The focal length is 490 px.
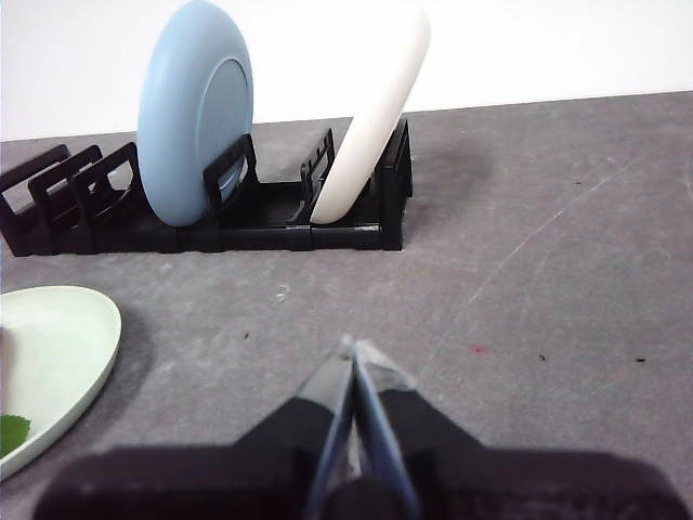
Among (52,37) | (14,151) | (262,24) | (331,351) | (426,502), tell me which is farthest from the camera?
(14,151)

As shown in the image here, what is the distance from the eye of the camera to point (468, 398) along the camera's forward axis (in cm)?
27.9

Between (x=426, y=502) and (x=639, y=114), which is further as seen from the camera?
(x=639, y=114)

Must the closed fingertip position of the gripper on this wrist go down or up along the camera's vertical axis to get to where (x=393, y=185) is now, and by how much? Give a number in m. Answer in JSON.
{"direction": "up", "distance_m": 0.086}

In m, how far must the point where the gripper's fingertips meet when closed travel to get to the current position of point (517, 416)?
0.17

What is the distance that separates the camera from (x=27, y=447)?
256 mm

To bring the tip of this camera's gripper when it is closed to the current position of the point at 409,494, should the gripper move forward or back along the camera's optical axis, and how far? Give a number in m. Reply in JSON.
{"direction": "back", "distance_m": 0.063}

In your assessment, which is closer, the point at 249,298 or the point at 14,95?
the point at 249,298

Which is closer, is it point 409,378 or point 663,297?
point 409,378

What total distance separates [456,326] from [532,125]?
0.41 m

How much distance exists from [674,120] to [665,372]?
43.8 centimetres

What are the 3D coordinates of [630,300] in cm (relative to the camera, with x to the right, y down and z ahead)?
(18.4, 2.8, 32.9)

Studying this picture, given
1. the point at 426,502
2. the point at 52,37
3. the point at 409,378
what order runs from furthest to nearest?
the point at 52,37 → the point at 409,378 → the point at 426,502

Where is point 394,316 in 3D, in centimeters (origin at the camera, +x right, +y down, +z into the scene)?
(2.8, 4.2, 35.0)

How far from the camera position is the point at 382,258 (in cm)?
41.8

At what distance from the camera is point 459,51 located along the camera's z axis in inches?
27.71

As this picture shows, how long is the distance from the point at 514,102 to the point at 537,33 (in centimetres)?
9.6

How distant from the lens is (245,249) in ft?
1.51

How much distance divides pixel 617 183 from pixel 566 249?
13.4 cm

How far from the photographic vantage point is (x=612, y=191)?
1.516 ft

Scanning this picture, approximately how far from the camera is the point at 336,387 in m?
0.10

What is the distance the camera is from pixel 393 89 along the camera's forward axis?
0.32m

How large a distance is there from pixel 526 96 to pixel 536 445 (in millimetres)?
604

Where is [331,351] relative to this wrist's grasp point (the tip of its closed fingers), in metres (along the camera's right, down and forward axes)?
(-0.015, 0.037, 0.193)

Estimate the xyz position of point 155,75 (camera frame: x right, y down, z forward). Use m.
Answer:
(-0.140, -0.129, 0.345)

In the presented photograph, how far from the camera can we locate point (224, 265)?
44.2 centimetres

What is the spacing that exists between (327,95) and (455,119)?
20.8cm
